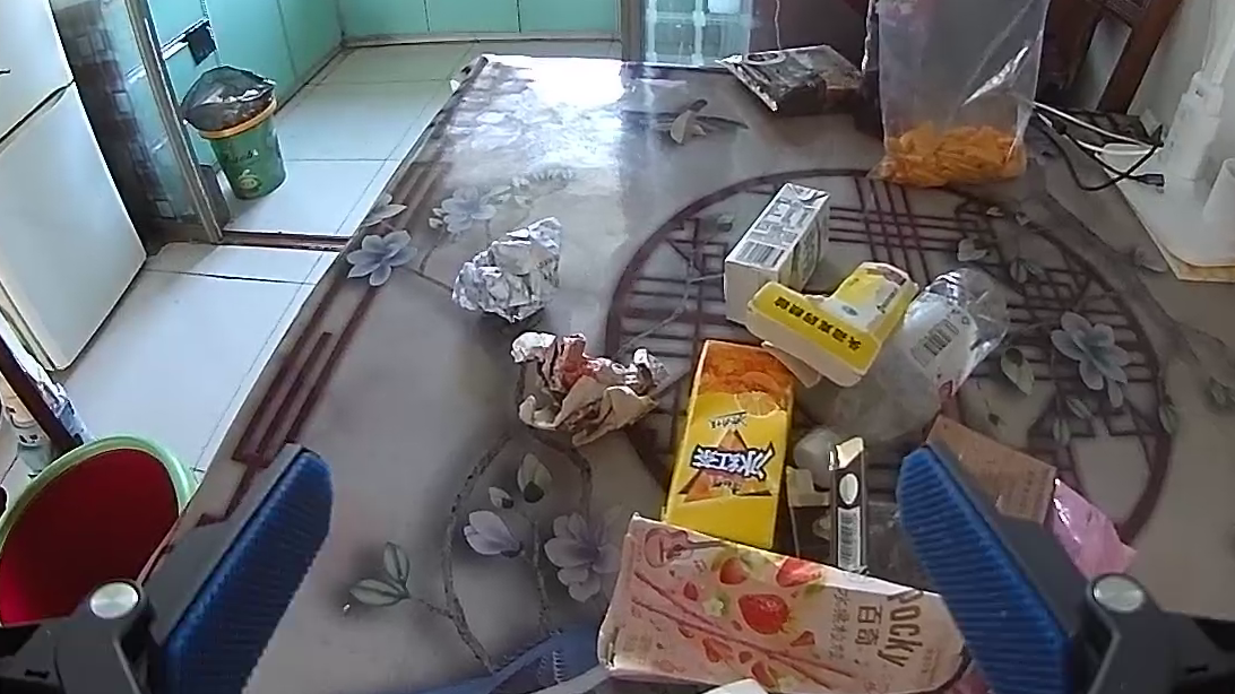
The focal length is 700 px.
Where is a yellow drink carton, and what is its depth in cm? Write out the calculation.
Location: (730, 443)
Edge pixels: (677, 431), (786, 452)
Size in the image = sqrt((786 - 677)^2 + (452 - 431)^2) = 111 px
True size: about 6.0 cm
Depth = focal length * true size / size in the image = 700 * 6.0 / 111 = 37.8 cm
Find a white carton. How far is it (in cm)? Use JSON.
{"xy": [777, 236], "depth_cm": 47.3}
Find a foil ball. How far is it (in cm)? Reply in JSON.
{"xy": [511, 270], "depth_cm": 46.8}
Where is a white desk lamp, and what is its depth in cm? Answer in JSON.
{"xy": [1197, 131], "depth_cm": 54.6}
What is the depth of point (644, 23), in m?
1.306
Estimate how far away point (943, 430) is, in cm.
37.5
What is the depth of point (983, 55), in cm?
57.1
